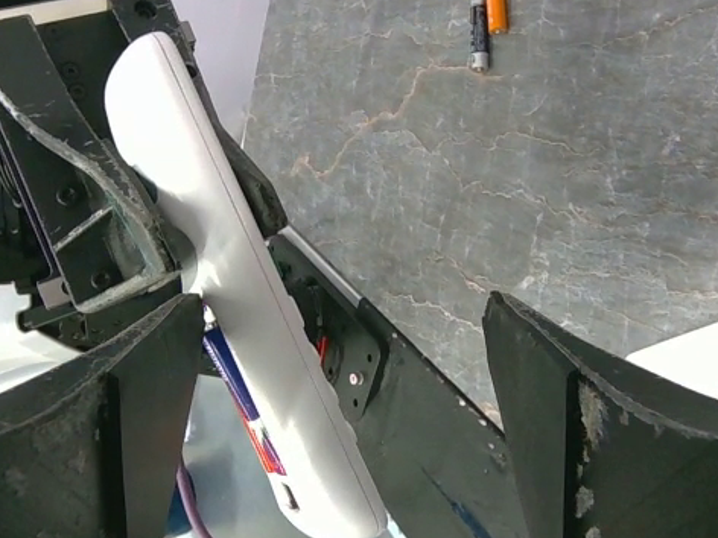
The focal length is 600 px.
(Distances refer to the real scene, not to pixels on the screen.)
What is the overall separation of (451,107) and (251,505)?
1.530ft

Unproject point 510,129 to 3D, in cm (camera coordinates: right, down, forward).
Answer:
(8.6, -7.9, 33.5)

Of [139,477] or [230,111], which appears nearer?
[139,477]

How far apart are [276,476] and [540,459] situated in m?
0.080

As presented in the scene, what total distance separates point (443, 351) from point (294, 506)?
0.236 meters

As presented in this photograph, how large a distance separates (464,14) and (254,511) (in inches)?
20.28

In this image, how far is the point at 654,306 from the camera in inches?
10.55

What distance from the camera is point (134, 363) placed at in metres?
0.103

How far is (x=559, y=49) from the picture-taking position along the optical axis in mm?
306

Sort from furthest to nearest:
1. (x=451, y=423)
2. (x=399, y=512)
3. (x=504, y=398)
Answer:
(x=399, y=512)
(x=451, y=423)
(x=504, y=398)

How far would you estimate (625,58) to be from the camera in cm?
27.5

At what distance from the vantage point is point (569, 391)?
0.315ft

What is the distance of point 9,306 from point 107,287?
0.175m

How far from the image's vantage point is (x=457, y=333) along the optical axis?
1.227 ft

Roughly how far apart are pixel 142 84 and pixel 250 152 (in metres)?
0.499

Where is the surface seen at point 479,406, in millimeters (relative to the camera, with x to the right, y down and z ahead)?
(72, 81, 359)

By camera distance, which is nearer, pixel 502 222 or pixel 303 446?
pixel 303 446

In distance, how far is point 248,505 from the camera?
0.635m

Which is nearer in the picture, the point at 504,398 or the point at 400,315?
the point at 504,398

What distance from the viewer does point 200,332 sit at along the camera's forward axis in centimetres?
14.6

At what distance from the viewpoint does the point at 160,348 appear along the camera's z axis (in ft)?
0.383

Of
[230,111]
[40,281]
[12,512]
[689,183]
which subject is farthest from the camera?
[230,111]

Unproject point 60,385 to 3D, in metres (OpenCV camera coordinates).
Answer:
(-0.045, 0.018, 0.090)
